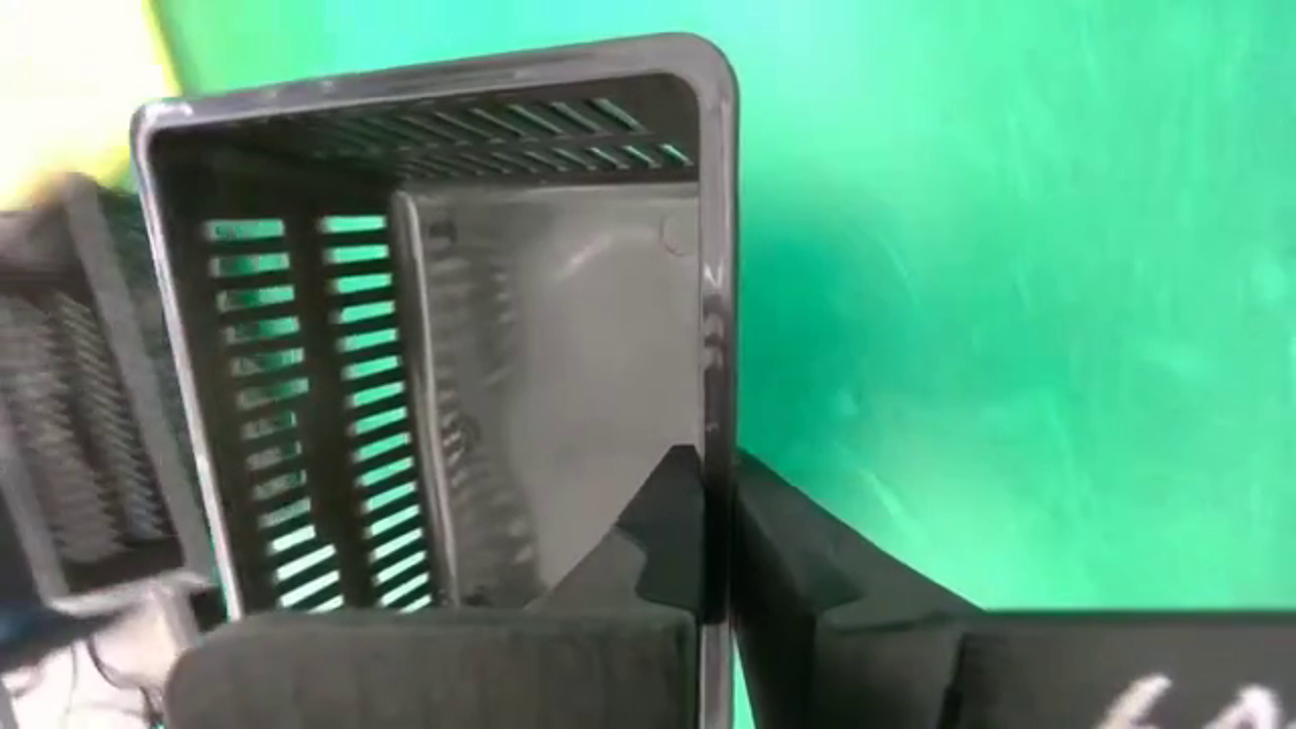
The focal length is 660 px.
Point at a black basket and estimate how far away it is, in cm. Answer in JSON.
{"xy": [102, 493], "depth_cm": 28.9}
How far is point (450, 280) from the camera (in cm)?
16.8
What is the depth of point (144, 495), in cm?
30.0
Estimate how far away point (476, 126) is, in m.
0.11
